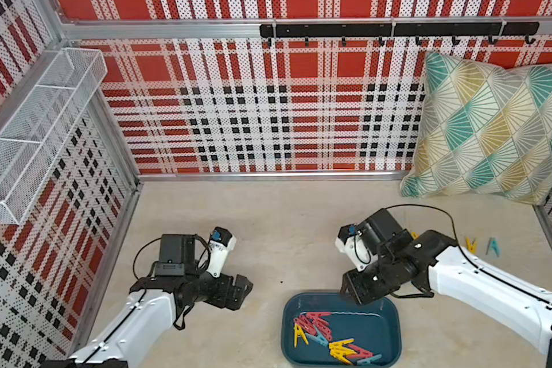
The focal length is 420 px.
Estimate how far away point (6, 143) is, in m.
0.725
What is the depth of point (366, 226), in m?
0.694
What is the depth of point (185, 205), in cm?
117.1
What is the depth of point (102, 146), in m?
1.135
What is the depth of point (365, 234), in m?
0.698
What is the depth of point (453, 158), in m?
1.033
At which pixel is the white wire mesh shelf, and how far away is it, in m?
(5, 182), 0.705 m
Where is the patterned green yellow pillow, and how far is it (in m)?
(488, 132), 0.965 m
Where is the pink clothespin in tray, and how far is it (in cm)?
(312, 322), 93.6 cm
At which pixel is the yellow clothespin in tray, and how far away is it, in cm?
(339, 349), 89.7 cm
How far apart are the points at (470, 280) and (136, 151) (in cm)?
103.0
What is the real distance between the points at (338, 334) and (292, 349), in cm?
10.5
